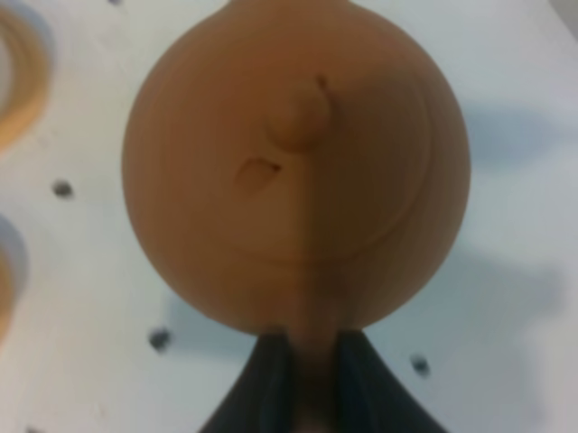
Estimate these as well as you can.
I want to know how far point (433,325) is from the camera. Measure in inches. 10.5 in
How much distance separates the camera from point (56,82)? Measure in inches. 9.3 in
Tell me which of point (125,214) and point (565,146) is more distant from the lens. point (565,146)
